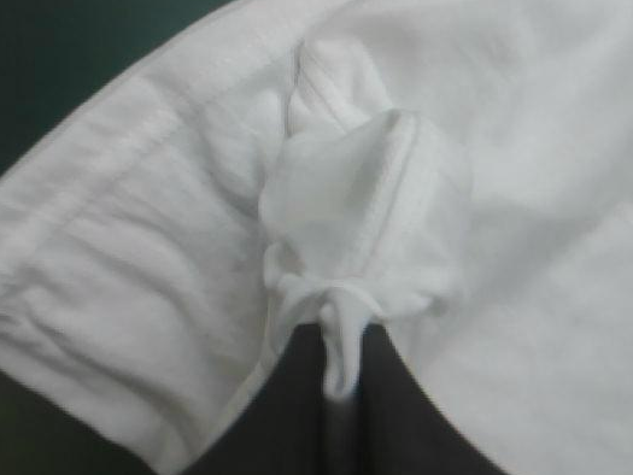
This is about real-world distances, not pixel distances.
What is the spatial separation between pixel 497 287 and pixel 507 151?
42 millimetres

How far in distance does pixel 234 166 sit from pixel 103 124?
0.123 ft

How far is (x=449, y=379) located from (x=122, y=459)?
101mm

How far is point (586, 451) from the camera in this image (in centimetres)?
20.1

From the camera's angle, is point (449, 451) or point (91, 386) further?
point (91, 386)

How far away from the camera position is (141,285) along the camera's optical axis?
174 mm

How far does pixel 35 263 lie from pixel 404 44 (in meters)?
0.119

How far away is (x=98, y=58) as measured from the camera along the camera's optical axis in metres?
0.169

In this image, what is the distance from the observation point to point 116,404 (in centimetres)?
17.7

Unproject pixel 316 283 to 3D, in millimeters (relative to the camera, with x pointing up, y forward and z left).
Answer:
(-10, 123, 0)

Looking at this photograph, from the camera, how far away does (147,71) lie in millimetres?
169

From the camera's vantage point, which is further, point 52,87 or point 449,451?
point 52,87

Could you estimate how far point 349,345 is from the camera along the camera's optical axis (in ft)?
0.341

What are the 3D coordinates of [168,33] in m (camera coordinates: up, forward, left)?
(0.059, 0.171, 0.043)

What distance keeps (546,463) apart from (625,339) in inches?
1.92

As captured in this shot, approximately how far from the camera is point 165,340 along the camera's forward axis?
17.6 centimetres

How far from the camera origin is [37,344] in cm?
17.2

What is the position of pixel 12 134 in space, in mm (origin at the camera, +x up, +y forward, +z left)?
(28, 167, 83)

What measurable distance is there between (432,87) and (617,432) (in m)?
0.133

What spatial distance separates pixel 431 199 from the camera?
138 mm
